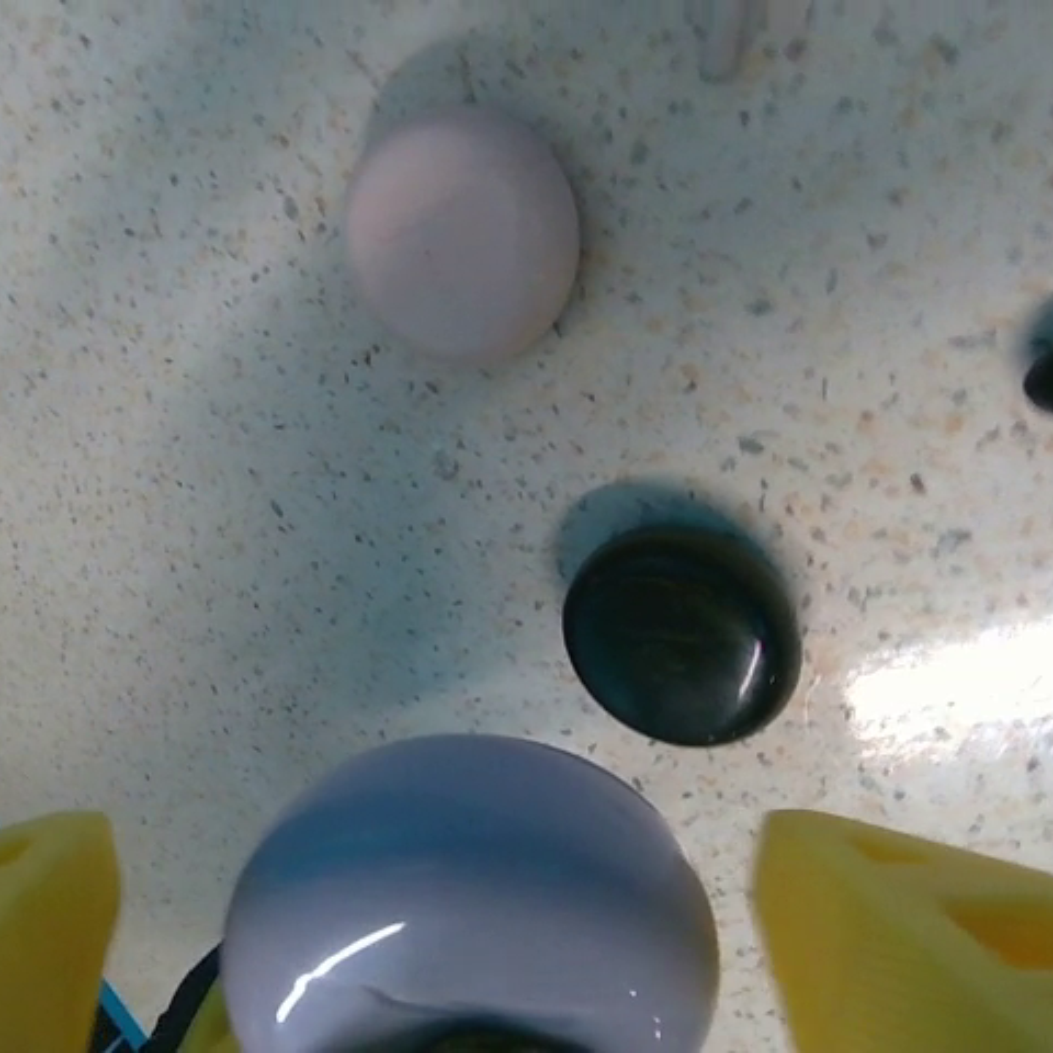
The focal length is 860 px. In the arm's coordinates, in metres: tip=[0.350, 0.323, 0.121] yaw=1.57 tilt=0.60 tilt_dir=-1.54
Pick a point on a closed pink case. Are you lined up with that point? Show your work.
Closed pink case: pixel (463, 231)
Spot straight below the gripper: (434, 854)
Offset right in the picture: about -0.051 m, ignoring height (the point only appears right of the landing spot because of the viewpoint)
Offset up in the picture: about 0.050 m
Picture right, in the arm's axes = (cos(yaw), sin(yaw)) = (cos(1.57), sin(1.57)) = (0.001, 1.000)
Picture up, in the arm's axes = (-sin(yaw), cos(yaw)) = (-1.000, 0.001)
Move = offset right * picture right + offset up * picture up = -0.051 * (0.001, 1.000) + 0.050 * (-1.000, 0.001) = (-0.050, -0.051) m
Goal = tip + move = (0.350, 0.323) + (-0.050, -0.051) = (0.300, 0.272) m
Distance to move = sqrt((-0.050)^2 + (-0.051)^2) = 0.071 m
Lined up (within 0.02 m)? 0.071 >= 0.02, so no
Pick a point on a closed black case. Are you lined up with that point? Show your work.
Closed black case: pixel (683, 637)
Spot straight below the gripper: (434, 854)
Offset right in the picture: about -0.002 m
Offset up in the picture: about -0.023 m, ignoring height (the point only appears above the landing spot because of the viewpoint)
Picture right, in the arm's axes = (cos(yaw), sin(yaw)) = (cos(1.57), sin(1.57)) = (0.001, 1.000)
Picture up, in the arm's axes = (-sin(yaw), cos(yaw)) = (-1.000, 0.001)
Move = offset right * picture right + offset up * picture up = -0.002 * (0.001, 1.000) + (-0.023) * (-1.000, 0.001) = (0.023, -0.002) m
Goal = tip + move = (0.350, 0.323) + (0.023, -0.002) = (0.373, 0.321) m
Distance to move = sqrt(0.023^2 + (-0.002)^2) = 0.023 m
Lined up (within 0.02 m)? 0.023 >= 0.02, so no
